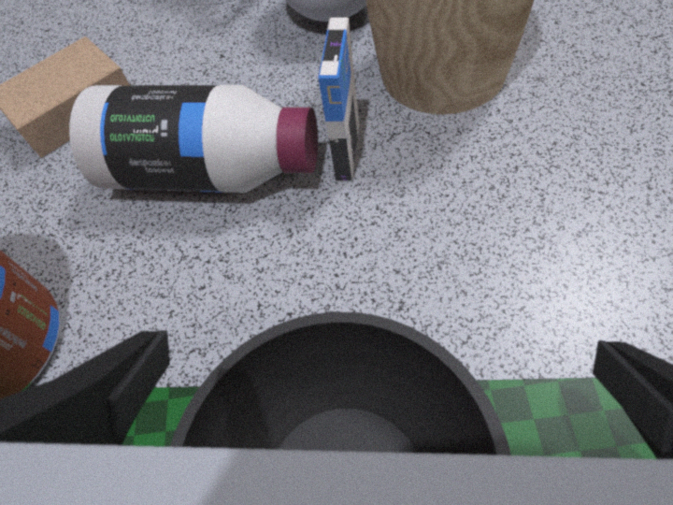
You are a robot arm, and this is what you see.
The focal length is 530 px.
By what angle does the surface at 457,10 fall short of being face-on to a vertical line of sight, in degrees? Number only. 86
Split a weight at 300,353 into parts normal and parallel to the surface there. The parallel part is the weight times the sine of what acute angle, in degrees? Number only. 70
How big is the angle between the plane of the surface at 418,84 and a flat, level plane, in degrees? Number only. 82
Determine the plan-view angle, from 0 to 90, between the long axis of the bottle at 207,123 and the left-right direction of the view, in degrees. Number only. 7
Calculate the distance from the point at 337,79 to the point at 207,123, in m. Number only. 0.060
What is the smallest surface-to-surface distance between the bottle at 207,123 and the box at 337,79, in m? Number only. 0.009
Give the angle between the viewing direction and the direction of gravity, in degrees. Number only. 32
